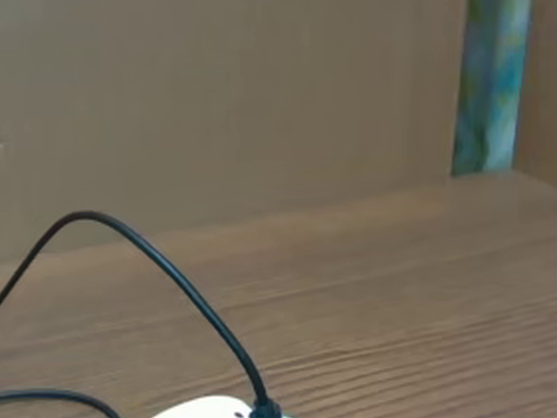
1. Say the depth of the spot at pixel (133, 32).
574mm
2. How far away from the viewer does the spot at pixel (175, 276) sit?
271mm
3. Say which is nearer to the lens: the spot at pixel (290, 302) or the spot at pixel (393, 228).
the spot at pixel (290, 302)
